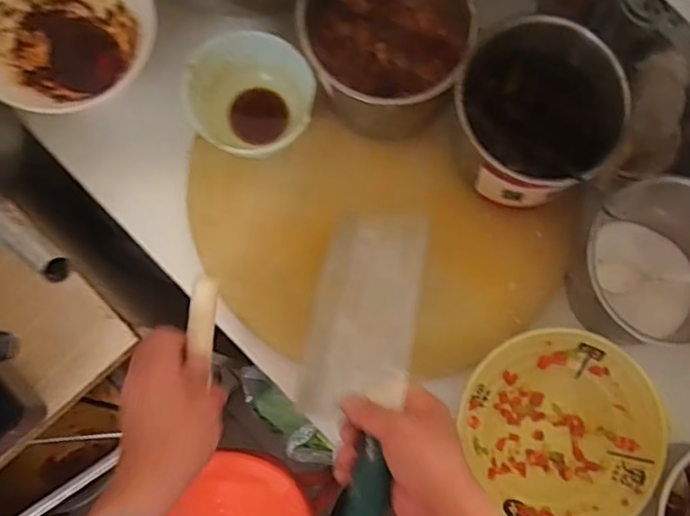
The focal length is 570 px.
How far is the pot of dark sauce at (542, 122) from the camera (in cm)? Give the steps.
Edges: (537, 14), (537, 207)
True span ≈ 17.9 cm
Span in the image = 207 - 14 = 193 px
Distance = focal length × true span / span in the image = 570 × 17.9 / 193 = 52.9 cm
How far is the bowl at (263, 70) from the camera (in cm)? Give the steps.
Edges: (184, 88), (316, 88)
True span ≈ 12.9 cm
Span in the image = 316 - 184 = 132 px
Distance = focal length × true span / span in the image = 570 × 12.9 / 132 = 55.7 cm
